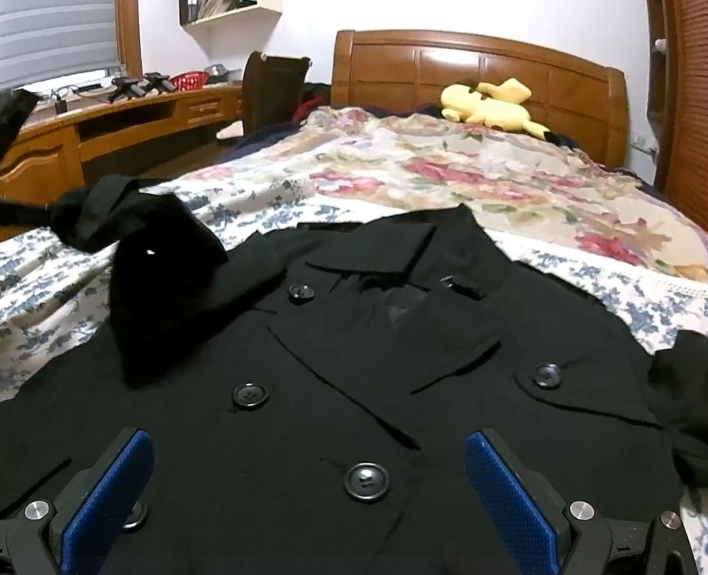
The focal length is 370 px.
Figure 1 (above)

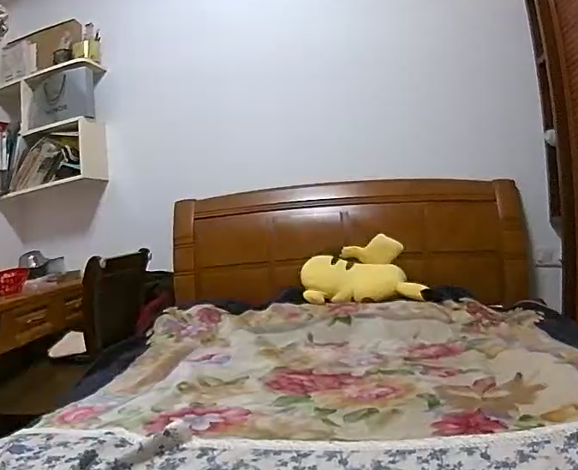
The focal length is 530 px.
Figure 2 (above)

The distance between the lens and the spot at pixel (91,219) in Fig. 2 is 2.5 meters.
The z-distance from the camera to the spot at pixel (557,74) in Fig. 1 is 1.3 meters.
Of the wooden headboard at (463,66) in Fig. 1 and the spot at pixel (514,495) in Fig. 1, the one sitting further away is the wooden headboard at (463,66) in Fig. 1.
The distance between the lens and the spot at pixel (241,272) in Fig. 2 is 2.3 meters.
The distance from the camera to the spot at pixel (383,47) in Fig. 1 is 1.5 meters.
